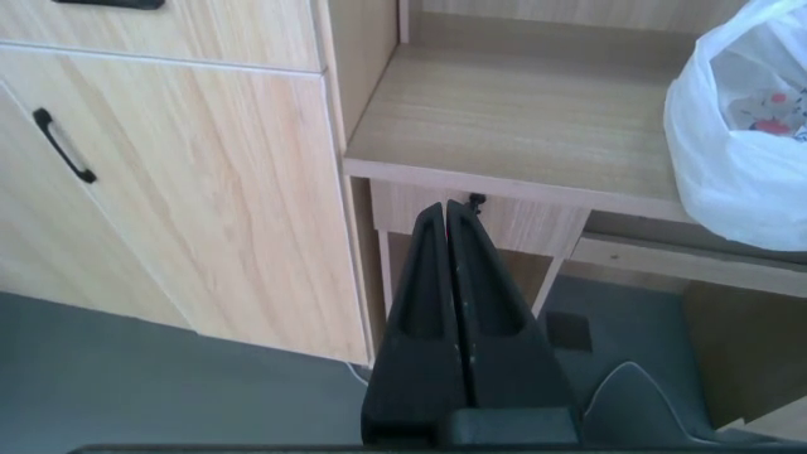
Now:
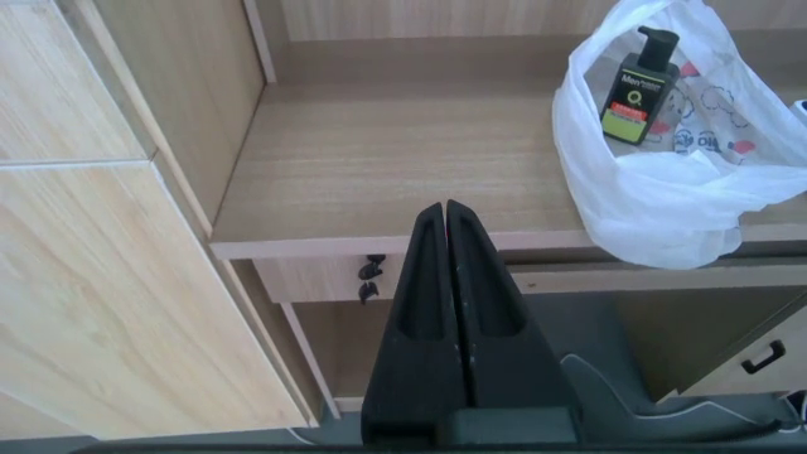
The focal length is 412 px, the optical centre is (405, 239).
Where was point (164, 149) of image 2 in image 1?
[332, 68]
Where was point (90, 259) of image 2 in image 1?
[248, 156]
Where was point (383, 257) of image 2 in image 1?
[484, 199]
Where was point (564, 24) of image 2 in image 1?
[692, 23]
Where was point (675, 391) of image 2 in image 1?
[740, 420]
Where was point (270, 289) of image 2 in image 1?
[376, 213]
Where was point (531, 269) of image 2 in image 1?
[616, 240]
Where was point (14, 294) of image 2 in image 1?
[184, 178]
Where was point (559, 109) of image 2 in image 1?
[677, 87]
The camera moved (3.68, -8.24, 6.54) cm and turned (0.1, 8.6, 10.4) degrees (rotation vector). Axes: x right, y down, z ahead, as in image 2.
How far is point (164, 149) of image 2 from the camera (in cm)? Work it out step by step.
In image 1: (332, 68)
Lens distortion: small
Without the rotation = (332, 68) rotated by (-0.1, -8.6, -10.4) degrees = (235, 84)
Parallax in x = 235 - 164 = 71 px
Pixels from centre = 235 - 405 = -170 px
Depth = (focal length * move right - pixels from centre * move ahead) / parallax = (412 * 3.68 - (-170) * 6.54) / 71 = (1516.16 - (-1111.8)) / 71 = 2627.96 / 71 = 37.0 cm
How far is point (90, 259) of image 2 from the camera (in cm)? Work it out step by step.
In image 1: (248, 156)
Lens distortion: small
Without the rotation = (248, 156) rotated by (-0.1, -8.6, -10.4) degrees = (159, 188)
Parallax in y = 188 - 259 = -71 px
Pixels from centre = 188 - 239 = -51 px
Depth = (focal length * move down - pixels from centre * move ahead) / parallax = (412 * (-8.24) - (-51) * 6.54) / (-71) = (-3394.88 - (-333.54)) / (-71) = -3061.34 / (-71) = 43.1 cm
